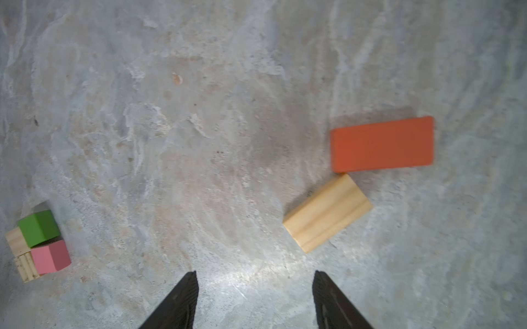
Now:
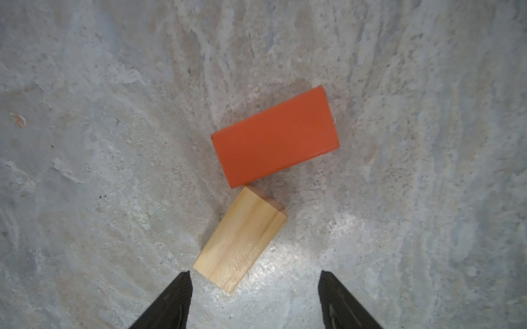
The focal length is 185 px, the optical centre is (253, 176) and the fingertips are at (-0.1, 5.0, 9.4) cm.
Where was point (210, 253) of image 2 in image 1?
[302, 216]
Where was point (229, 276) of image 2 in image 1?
[309, 239]
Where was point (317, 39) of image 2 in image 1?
[431, 82]
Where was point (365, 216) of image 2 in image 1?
[429, 225]
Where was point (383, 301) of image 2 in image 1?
[424, 300]
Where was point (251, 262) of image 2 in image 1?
[332, 234]
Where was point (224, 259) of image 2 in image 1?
[311, 225]
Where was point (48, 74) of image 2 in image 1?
[213, 53]
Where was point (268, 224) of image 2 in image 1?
[356, 207]
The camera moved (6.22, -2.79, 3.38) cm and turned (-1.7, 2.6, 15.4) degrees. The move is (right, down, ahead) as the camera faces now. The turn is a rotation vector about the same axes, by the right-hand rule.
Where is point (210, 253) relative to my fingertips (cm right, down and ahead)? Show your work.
In image 1: (302, 216)
Lens distortion: small
Without the rotation = (302, 216) rotated by (1.7, -2.6, -15.4) degrees = (301, 197)
Shift in x = 301 - 210 = 91 px
Pixels from centre = 301 - 253 = 48 px
Depth = (focal length * move right - pixels from centre * move ahead) / shift = (185 * 6.22 - 48 * 3.38) / 91 = (1150.7 - 162.24) / 91 = 988.46 / 91 = 10.9 cm
Right of the camera ~ -2.5 cm
Down from the camera ~ 4.2 cm
From the fingertips = (right, down, depth) - fingertips = (-2.5, 4.2, 10.9) - (-0.1, 5.0, 9.4) = (-2.4, -0.8, 1.5) cm
Between the fingers? no
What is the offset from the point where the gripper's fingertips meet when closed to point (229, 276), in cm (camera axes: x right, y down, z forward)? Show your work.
In image 1: (309, 239)
Lens distortion: small
Without the rotation = (309, 239) rotated by (1.7, -2.6, -15.4) degrees = (313, 217)
Shift in x = 313 - 229 = 84 px
Pixels from centre = 313 - 253 = 60 px
Depth = (focal length * move right - pixels from centre * move ahead) / shift = (185 * 6.22 - 60 * 3.38) / 84 = (1150.7 - 202.8) / 84 = 947.9 / 84 = 11.3 cm
Right of the camera ~ -1.5 cm
Down from the camera ~ 5.6 cm
From the fingertips = (right, down, depth) - fingertips = (-1.5, 5.6, 11.3) - (-0.1, 5.0, 9.4) = (-1.4, 0.6, 1.9) cm
Between the fingers? maybe
